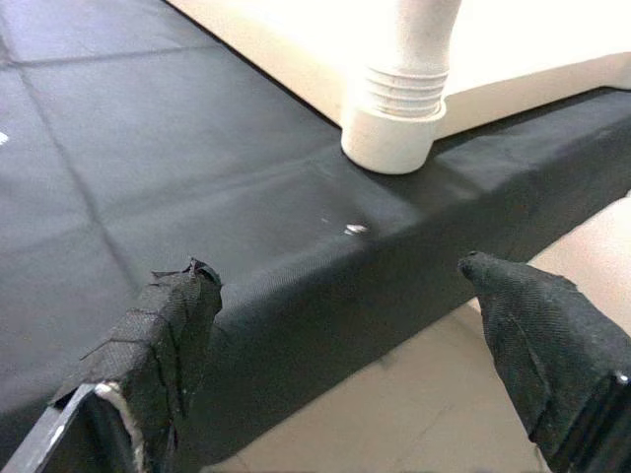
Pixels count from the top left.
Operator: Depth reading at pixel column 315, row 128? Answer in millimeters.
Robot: 268
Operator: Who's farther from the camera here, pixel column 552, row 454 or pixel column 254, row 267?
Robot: pixel column 254, row 267
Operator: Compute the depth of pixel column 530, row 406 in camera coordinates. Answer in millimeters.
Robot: 76
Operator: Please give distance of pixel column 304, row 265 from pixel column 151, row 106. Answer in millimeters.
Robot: 174
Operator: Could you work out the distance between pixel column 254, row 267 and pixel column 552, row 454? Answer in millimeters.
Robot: 126
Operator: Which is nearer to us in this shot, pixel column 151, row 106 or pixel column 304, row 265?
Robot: pixel column 304, row 265
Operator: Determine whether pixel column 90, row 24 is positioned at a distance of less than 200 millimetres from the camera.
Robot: No
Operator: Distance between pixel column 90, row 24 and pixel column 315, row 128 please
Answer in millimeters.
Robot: 268
